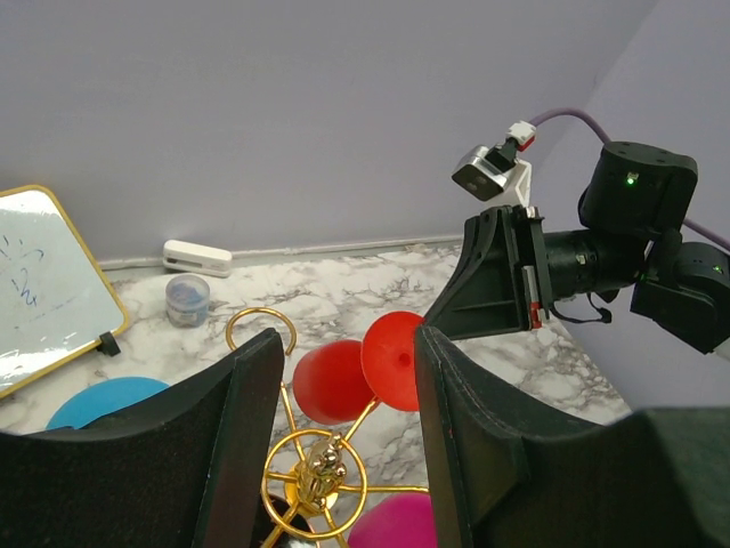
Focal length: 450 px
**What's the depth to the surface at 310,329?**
Around 72.4 centimeters.

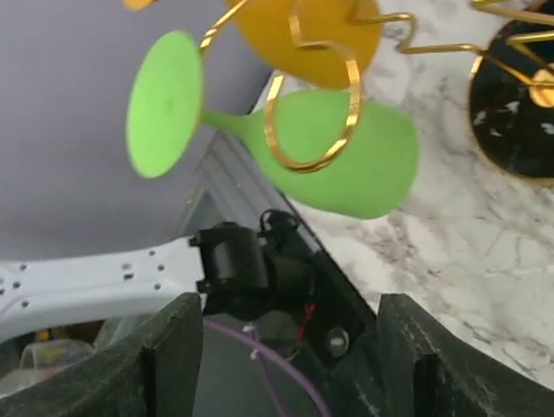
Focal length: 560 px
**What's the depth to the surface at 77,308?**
Around 47.9 centimeters.

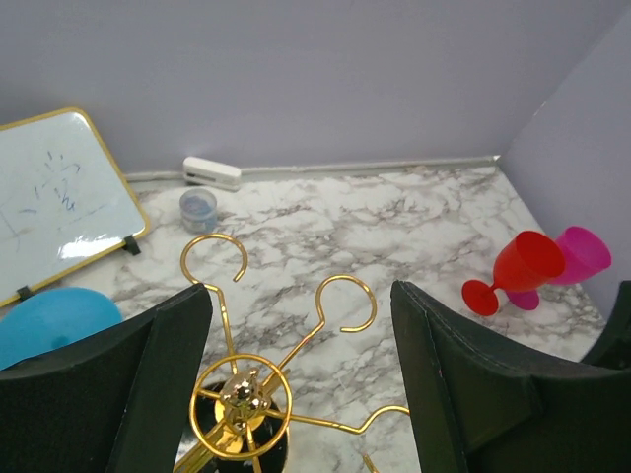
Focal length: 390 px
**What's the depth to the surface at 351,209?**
Around 76.3 centimeters.

